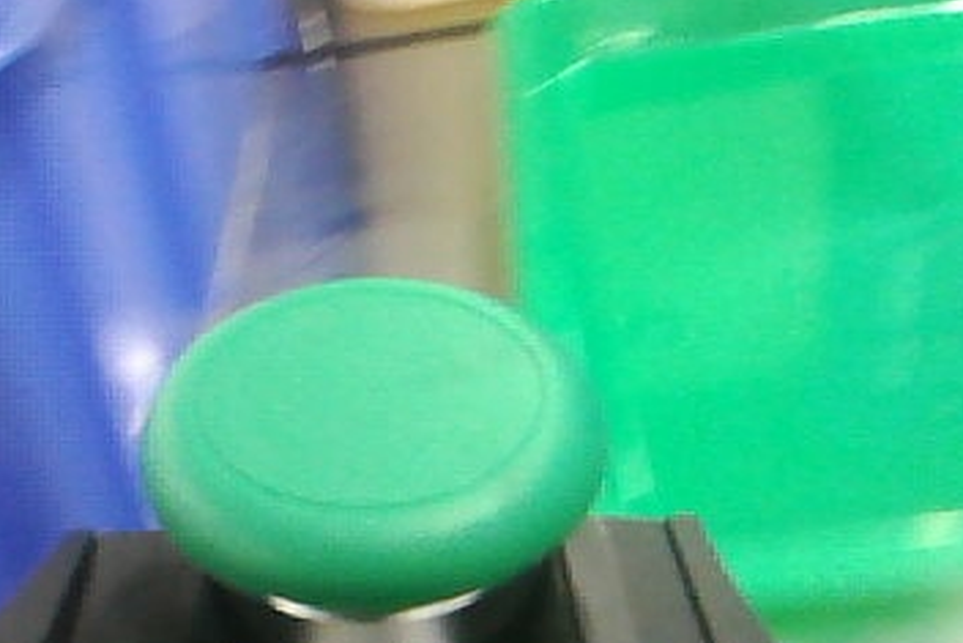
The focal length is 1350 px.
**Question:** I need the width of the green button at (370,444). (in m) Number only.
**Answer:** 0.033

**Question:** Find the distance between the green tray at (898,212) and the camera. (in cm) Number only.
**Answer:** 41.8

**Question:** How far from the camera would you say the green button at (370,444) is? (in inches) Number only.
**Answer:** 3.9

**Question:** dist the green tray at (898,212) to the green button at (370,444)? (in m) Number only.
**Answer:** 0.360

